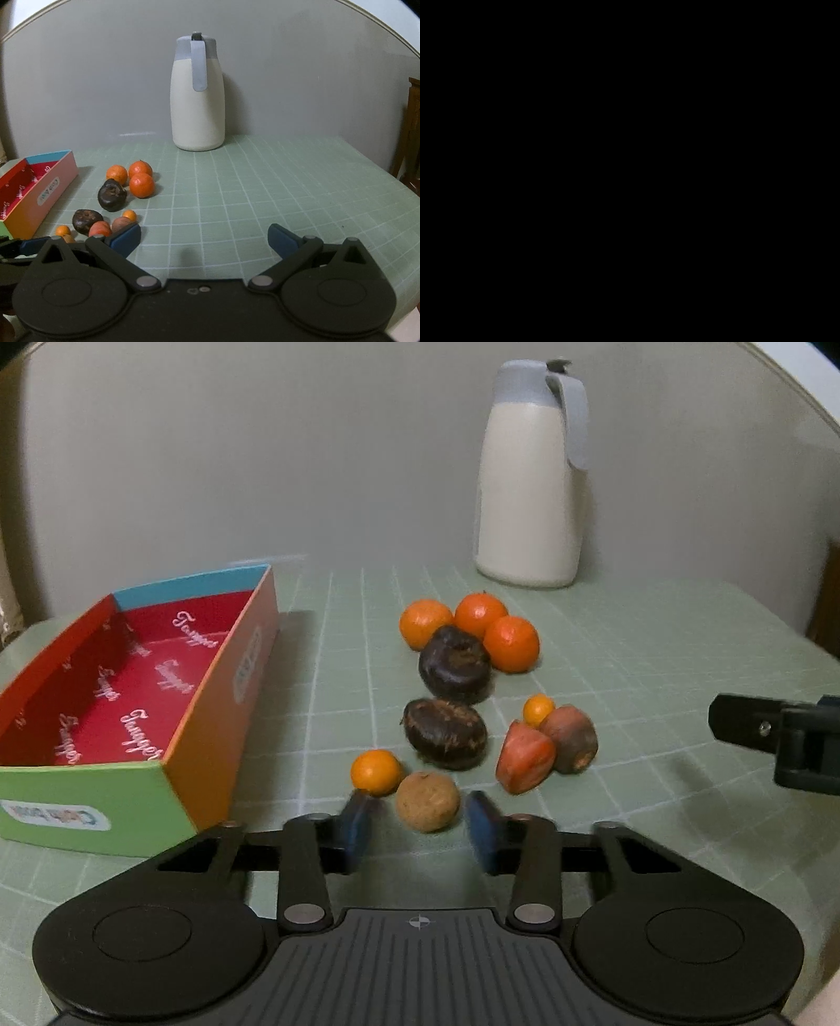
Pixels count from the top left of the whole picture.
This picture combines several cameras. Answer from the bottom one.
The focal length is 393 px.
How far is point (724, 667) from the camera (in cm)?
28.3
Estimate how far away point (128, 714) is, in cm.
21.3
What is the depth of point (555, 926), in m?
0.057
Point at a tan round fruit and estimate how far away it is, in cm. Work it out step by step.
Pixel: (428, 802)
Edge pixels: (428, 772), (428, 834)
Size in pixels = 834 - 772 = 62 px
Physical size ≈ 2.5 cm
Depth = focal length × physical size / size in pixels = 393 × 2.5 / 62 = 15.8 cm
